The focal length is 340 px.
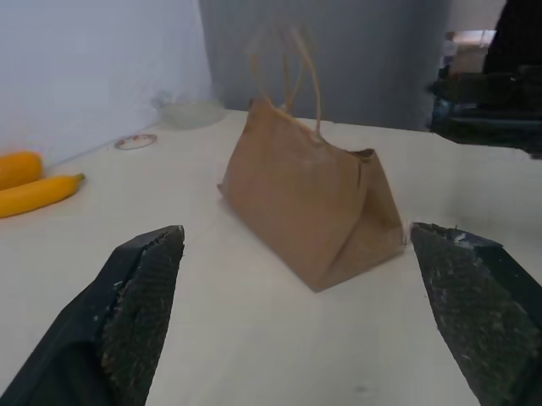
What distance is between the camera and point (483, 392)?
7.0 cm

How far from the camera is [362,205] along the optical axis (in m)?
0.276

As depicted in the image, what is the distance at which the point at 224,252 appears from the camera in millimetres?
362

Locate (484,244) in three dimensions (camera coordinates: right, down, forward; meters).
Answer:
(0.048, 0.009, 0.075)

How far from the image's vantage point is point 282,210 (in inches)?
13.25

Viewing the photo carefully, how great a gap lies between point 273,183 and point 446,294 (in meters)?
0.272

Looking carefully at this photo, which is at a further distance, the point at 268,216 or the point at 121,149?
the point at 121,149

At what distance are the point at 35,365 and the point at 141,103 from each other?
78.7cm

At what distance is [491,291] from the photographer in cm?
6.6

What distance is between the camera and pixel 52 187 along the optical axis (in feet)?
1.597

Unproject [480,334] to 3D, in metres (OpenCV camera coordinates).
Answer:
(0.044, 0.027, 0.070)

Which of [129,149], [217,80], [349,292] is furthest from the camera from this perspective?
[217,80]

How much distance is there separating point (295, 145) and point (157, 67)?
22.93 inches

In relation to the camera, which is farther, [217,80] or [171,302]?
[217,80]

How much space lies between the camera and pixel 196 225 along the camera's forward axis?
40.9 cm

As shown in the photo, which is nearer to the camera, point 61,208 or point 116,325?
point 116,325

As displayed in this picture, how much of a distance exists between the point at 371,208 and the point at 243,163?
17.0 centimetres

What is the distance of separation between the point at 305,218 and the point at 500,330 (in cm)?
24.9

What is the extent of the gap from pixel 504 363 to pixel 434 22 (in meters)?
0.967

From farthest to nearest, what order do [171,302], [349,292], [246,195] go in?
[246,195]
[349,292]
[171,302]

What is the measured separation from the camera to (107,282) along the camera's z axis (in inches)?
2.60

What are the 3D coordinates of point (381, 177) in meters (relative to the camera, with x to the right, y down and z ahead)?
(0.089, -0.023, 0.273)

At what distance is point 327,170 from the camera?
0.945 ft
